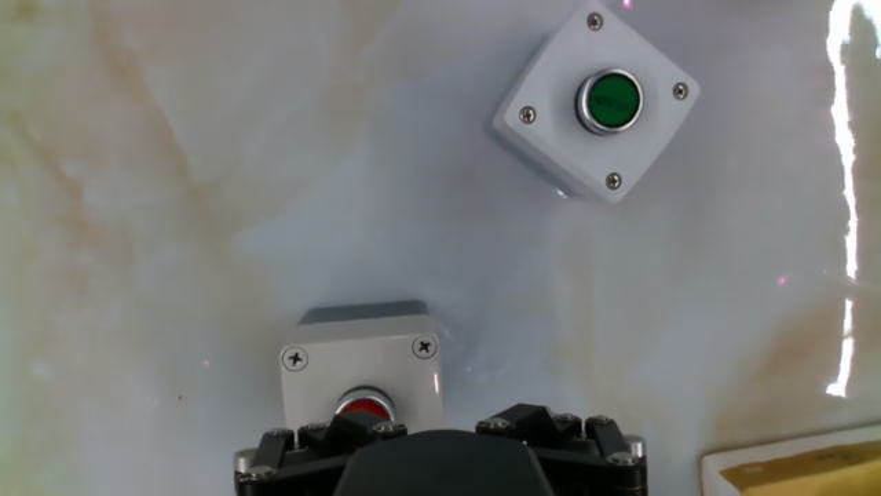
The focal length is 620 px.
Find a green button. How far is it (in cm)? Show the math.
Pixel: (613, 98)
Edges: (614, 73), (614, 128)
Span in pixels = 128 - 73 = 55 px
Actual span ≈ 2.5 cm
Depth = focal length * actual span / span in pixels = 620 * 2.5 / 55 = 28.2 cm
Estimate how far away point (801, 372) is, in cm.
40.4
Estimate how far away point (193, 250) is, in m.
0.361
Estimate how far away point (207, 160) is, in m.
0.356
